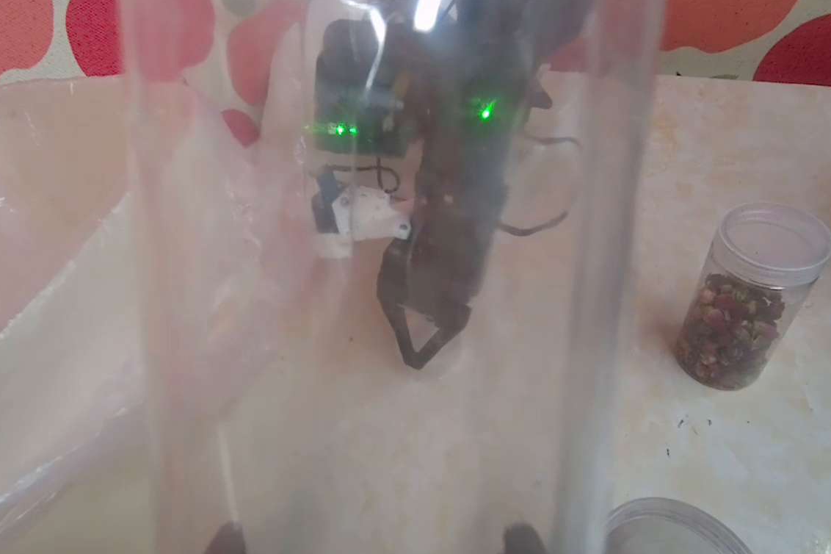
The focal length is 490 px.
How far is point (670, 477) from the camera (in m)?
0.324
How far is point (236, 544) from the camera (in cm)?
17.6
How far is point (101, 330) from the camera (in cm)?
15.6
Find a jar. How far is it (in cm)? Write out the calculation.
Position in the image: (772, 247)
Endpoints: (696, 379), (794, 207)
Apparent size = sqrt((794 - 696)^2 + (379 - 207)^2) = 198 px
Physical size: about 12.5 cm
Depth = focal length * physical size / apparent size = 490 * 12.5 / 198 = 30.9 cm
